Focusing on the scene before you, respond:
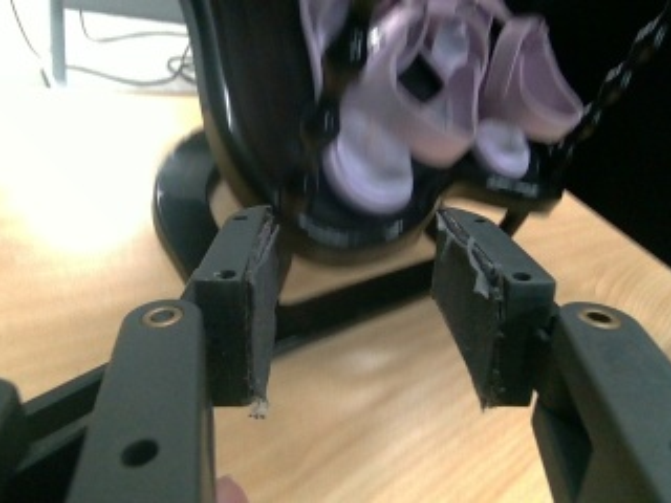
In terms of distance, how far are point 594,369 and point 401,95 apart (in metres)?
0.15

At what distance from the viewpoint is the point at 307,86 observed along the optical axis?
239 millimetres

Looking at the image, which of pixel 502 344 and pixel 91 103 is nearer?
pixel 502 344

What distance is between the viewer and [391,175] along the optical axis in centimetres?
23.1

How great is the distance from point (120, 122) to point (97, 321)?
217 mm

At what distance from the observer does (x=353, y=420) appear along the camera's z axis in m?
0.26

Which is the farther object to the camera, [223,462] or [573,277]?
[573,277]

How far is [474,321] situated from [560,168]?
0.30 m

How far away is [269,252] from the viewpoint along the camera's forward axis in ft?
0.31

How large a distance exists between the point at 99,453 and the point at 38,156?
1.145 feet

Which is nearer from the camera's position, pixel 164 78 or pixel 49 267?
pixel 49 267

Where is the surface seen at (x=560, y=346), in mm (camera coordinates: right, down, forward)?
(36, 15, 73)

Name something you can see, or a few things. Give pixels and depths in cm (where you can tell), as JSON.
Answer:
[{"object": "black shoe rack", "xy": [229, 126], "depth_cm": 19.9}, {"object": "pink shoes", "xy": [428, 95]}]

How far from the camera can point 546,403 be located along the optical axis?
0.08 meters

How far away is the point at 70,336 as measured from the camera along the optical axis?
0.23 meters

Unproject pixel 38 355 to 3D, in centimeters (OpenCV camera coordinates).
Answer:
(-14.7, 5.2, 22.2)

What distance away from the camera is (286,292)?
0.31 m

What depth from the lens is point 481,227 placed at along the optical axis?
0.10 m
